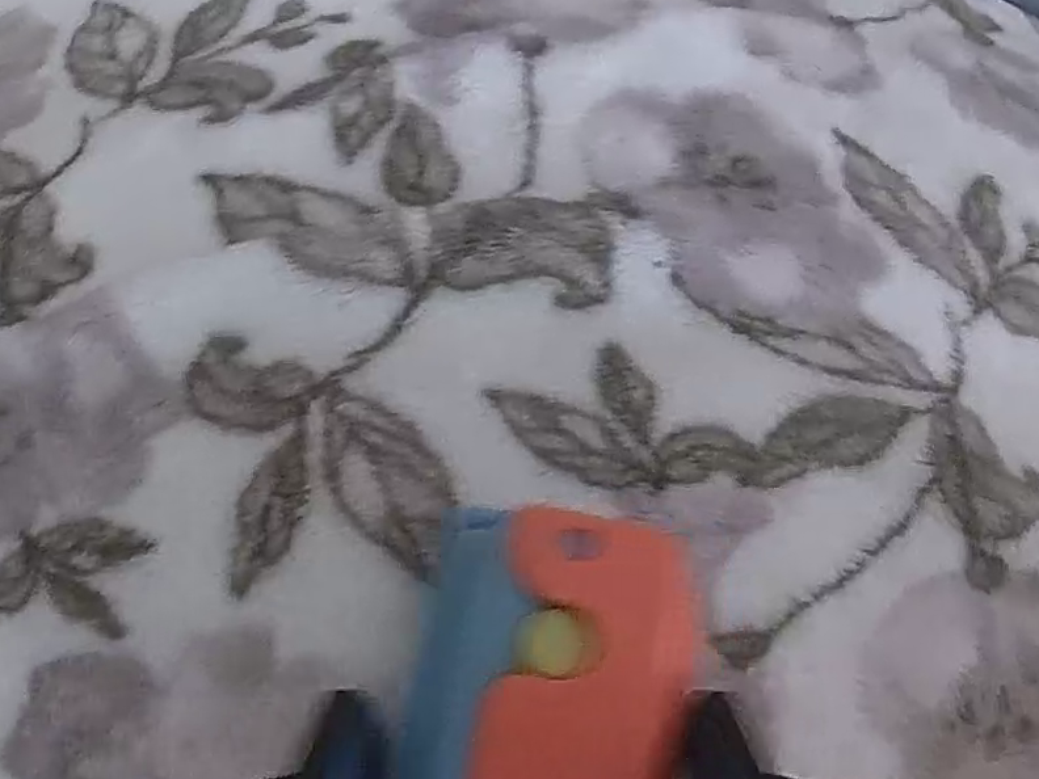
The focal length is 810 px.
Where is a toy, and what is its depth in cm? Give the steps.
Location: (535, 750)
Edges: (407, 717), (674, 768)
Apparent size = sqrt((674 - 407)^2 + (768 - 717)^2) = 272 px
Real size ≈ 3.9 cm
Depth = focal length * real size / apparent size = 810 * 3.9 / 272 = 11.6 cm
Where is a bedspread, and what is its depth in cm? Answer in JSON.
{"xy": [17, 294], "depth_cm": 14.3}
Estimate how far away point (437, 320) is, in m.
0.150
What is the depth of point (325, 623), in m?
0.130
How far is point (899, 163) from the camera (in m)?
0.181
